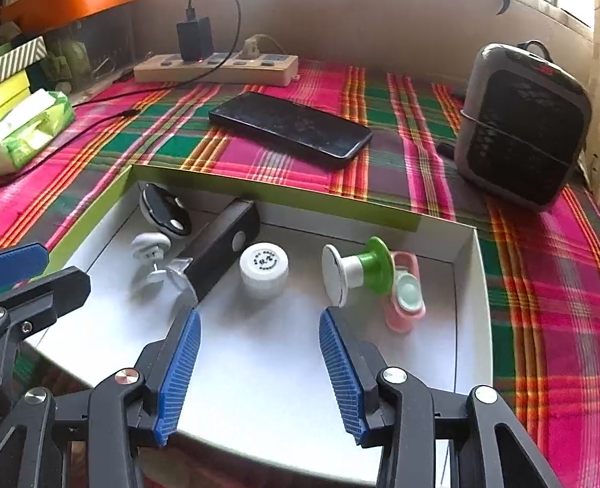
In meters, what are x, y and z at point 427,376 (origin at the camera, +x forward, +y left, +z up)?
(0.152, -0.070, -0.070)

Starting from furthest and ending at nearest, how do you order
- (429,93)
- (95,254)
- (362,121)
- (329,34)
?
(329,34), (429,93), (362,121), (95,254)

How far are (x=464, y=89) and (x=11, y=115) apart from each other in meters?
0.656

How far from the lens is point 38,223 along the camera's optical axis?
0.209 m

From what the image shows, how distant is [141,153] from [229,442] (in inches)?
10.39

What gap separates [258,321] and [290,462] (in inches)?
3.06

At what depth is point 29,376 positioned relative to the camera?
128mm

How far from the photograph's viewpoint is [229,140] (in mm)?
289

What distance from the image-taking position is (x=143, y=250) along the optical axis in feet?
0.563

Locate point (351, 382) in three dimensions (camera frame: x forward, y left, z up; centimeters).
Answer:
(8.2, -1.5, -3.8)

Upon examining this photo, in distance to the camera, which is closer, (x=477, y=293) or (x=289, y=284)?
(x=477, y=293)

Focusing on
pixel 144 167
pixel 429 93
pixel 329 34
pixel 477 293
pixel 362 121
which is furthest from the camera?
pixel 329 34

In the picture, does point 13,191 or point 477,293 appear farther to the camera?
point 13,191

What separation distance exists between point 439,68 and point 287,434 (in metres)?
0.552

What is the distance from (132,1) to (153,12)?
0.054 metres

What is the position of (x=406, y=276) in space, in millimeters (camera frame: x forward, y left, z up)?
(166, -58, -18)

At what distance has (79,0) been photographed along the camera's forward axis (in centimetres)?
29.6

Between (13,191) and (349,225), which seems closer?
(349,225)

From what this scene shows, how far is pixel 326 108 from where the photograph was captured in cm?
34.4

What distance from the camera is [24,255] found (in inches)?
4.31

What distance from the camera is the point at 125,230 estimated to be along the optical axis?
20.5 cm

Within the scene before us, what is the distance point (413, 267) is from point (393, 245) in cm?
3.2

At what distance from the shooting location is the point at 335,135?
28.5cm
